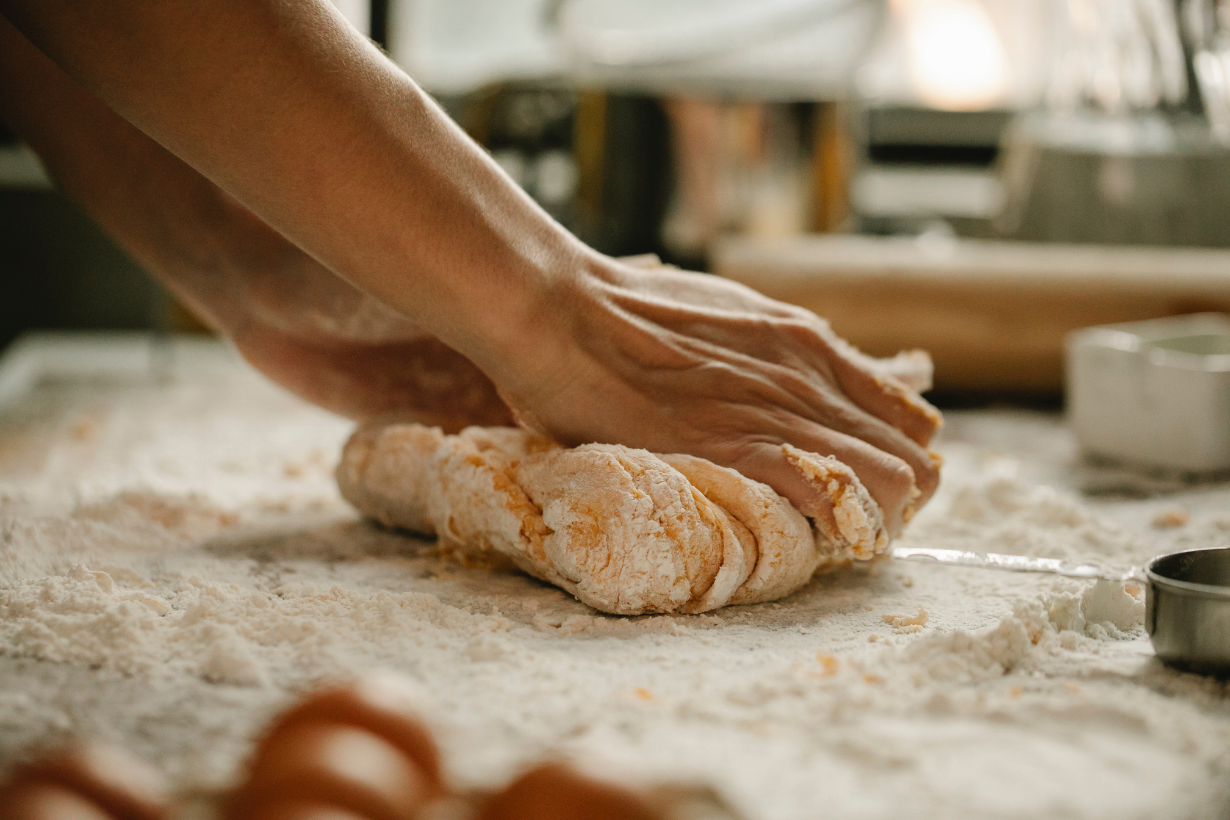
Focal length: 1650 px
[request] Would you say the kneaded dough near (606, 513) lies more than 90 cm from where the camera is?
[reply] nope
[request] distance from camera to the surface at (122, 648)?
[reply] roughly 56.6 cm
[request] distance camera the surface at (494, 486)
[reply] roughly 65.3 cm
[request] the depth at the surface at (454, 213)?
[reply] roughly 62.5 cm
[request] How much distance lies between the surface at (494, 486) and the kneaded dough near (606, 513), point to point?
[reply] roughly 6.1 cm
[request] How much distance separates the camera from the surface at (1139, 451)?
[reply] roughly 88.4 cm
